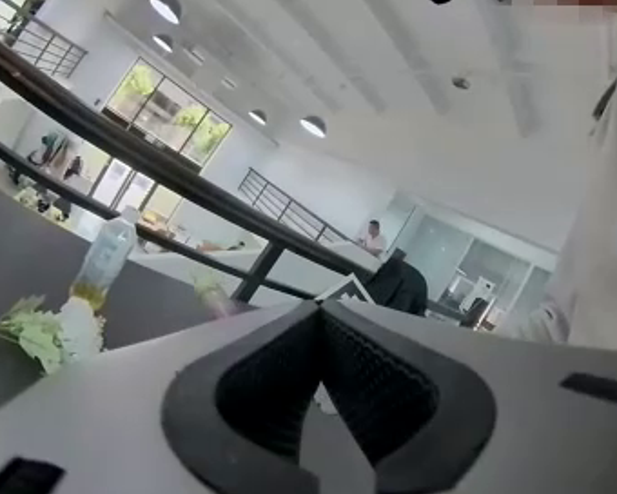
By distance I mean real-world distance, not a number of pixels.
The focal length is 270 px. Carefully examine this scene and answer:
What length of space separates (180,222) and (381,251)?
5.498m

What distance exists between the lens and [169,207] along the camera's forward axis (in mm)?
7109

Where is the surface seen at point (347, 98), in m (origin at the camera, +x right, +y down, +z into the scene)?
(0.842, -3.142, 5.234)

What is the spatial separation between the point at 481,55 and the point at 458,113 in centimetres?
149.2

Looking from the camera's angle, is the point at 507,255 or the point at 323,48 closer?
the point at 323,48

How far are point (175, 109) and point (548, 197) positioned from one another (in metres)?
8.178

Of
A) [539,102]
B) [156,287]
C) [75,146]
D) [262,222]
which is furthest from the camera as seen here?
[75,146]

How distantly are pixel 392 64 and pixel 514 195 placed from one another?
2688mm

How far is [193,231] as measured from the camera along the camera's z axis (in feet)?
23.655

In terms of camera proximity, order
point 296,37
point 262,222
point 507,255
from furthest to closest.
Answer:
1. point 507,255
2. point 296,37
3. point 262,222

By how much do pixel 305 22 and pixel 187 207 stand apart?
562.4 centimetres

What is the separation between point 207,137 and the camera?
7135mm

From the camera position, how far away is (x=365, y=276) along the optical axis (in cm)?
139.0

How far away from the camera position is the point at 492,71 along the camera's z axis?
2384 millimetres

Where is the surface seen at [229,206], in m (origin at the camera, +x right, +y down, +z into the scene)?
(-0.251, -0.123, 0.852)

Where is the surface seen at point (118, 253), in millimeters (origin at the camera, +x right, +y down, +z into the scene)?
(-303, 25, 406)

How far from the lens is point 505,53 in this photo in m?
1.984

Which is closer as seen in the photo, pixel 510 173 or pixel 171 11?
pixel 171 11

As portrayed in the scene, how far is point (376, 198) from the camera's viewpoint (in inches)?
206.14

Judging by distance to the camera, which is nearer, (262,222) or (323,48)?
(262,222)

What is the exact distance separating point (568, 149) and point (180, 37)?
7.891 metres

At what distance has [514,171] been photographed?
324.0 centimetres

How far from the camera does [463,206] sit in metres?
3.775
